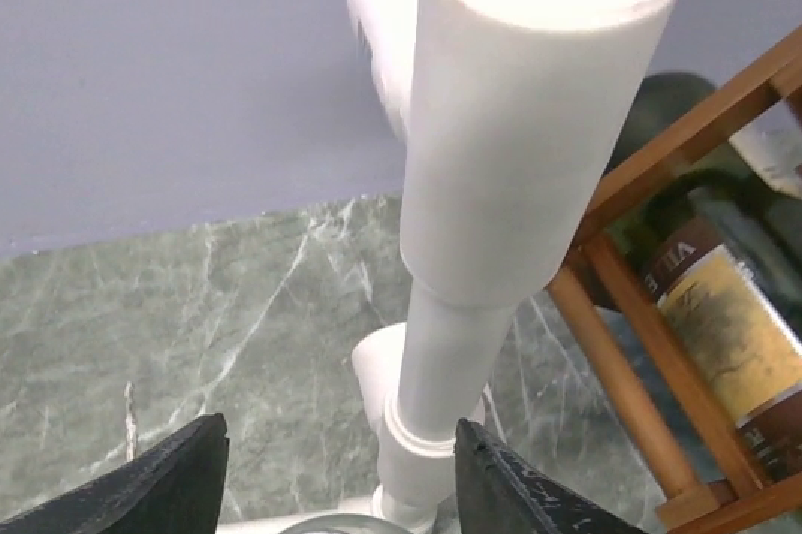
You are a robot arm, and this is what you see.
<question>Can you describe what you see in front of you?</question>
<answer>A white robot arm stands on a green marble-patterned surface against a pale grey-blue wall, with a wooden rack holding dark bottles on the right and my two dark gripper fingers at the bottom.</answer>
<question>Are my finger tips less than 20 cm off from the wine rack at column 626, row 391? True or false?</question>
<answer>True.</answer>
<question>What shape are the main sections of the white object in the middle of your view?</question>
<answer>Roughly cylindrical.</answer>
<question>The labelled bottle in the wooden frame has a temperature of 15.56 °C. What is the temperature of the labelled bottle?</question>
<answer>The labelled bottle is at 15.56 °C.</answer>
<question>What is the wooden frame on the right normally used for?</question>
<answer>Storing bottles.</answer>
